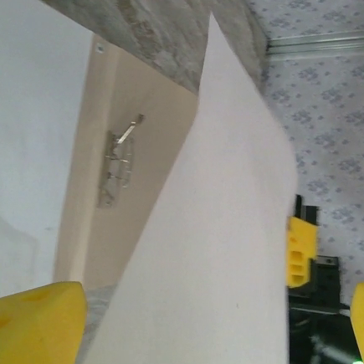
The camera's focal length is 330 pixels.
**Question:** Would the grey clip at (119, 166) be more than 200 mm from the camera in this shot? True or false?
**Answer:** True

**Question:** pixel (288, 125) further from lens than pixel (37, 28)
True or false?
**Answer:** True

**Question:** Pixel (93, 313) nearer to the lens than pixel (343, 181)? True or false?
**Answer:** True

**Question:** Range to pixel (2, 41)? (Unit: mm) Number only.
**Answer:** 311

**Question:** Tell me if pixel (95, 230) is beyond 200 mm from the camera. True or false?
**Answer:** True

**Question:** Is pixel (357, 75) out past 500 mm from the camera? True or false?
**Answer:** True

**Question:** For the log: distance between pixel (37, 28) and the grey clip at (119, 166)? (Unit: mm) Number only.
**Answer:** 183

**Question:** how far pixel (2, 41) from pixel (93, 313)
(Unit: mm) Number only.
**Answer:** 331

